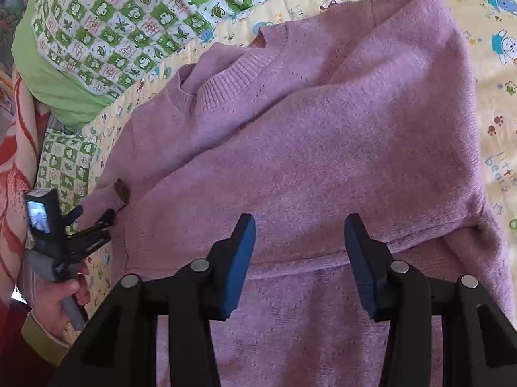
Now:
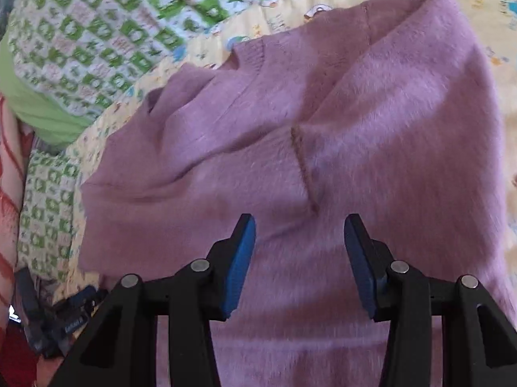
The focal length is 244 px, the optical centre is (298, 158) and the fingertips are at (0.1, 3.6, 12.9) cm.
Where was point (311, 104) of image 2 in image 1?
[327, 72]
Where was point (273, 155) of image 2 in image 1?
[296, 109]
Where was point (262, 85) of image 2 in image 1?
[286, 58]
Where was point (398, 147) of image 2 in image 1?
[394, 99]
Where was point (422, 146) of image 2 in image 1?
[413, 99]
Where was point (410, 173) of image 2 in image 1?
[405, 119]
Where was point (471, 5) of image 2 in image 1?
out of view
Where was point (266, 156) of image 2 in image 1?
[290, 110]
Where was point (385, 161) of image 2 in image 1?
[385, 111]
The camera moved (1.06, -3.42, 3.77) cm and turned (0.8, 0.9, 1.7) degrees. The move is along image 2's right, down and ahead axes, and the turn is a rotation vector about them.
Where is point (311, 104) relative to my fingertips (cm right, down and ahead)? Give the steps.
Match in image 1: (327, 72)
Lens distortion: too large to triangulate
Depth ≈ 15.6 cm
Right of the camera = (x − centre x) × depth ÷ focal length = (311 − 298) × 15.6 ÷ 244 = 0.8 cm
Down from the camera = (y − centre y) × depth ÷ focal length = (104 − 158) × 15.6 ÷ 244 = -3.5 cm
Offset = (right, down, depth) − fingertips = (0.8, -3.5, 15.6) − (0.1, 3.6, 12.9) = (0.7, -7.1, 2.7) cm
Between the fingers? no
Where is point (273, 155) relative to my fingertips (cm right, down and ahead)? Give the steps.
Match in image 1: (296, 109)
Lens distortion: small
Without the rotation = (296, 109) rotated by (-0.8, -0.9, -1.7) degrees = (291, 113)
Shift in y = 113 − 155 = -42 px
Pixels from centre = 113 − 158 = -45 px
Depth = (focal length × move down − pixels from centre × move ahead) ÷ shift = (244 × (-3.42) − (-45) × 3.77) ÷ (-42) = (-834.48 − (-169.65)) ÷ (-42) = -664.83 ÷ (-42) = 15.8 cm
Right of the camera = (x − centre x) × depth ÷ focal length = (273 − 298) × 15.8 ÷ 244 = -1.6 cm
Down from the camera = (y − centre y) × depth ÷ focal length = (155 − 158) × 15.8 ÷ 244 = -0.2 cm
Offset = (right, down, depth) − fingertips = (-1.6, -0.2, 15.8) − (0.1, 3.6, 12.9) = (-1.7, -3.8, 2.9) cm
Between the fingers? no
